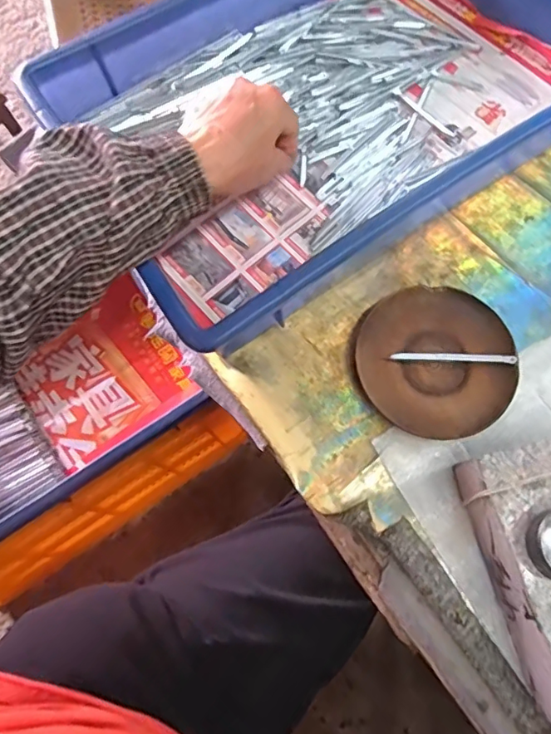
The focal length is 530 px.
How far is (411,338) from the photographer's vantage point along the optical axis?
39.4 centimetres

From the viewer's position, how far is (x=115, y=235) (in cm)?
30.0

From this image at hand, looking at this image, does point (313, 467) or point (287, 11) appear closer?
point (313, 467)

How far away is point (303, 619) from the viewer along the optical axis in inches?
15.93

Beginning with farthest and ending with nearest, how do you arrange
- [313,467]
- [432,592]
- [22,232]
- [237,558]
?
[237,558], [313,467], [432,592], [22,232]

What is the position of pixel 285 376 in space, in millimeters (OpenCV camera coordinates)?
(9, 7, 400)

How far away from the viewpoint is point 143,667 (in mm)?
381

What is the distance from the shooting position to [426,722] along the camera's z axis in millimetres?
786

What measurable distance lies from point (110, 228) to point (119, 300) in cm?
43.7

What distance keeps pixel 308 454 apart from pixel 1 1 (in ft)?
4.878

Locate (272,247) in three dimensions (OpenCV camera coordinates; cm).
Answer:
(-0.2, -9.9, 43.0)

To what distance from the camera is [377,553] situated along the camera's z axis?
35.9 centimetres

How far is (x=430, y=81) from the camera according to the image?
0.468 metres

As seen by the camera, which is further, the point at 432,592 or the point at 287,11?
the point at 287,11

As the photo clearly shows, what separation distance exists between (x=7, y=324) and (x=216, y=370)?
0.515 feet

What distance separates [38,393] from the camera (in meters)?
0.703

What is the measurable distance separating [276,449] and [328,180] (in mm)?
232

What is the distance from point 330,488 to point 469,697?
0.153 metres

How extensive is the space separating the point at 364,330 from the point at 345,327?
2.2 cm

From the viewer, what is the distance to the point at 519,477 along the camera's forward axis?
12.09 inches

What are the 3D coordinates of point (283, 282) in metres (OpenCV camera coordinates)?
(0.006, -0.056, 0.343)

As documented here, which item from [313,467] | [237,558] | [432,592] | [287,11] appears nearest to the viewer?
[432,592]
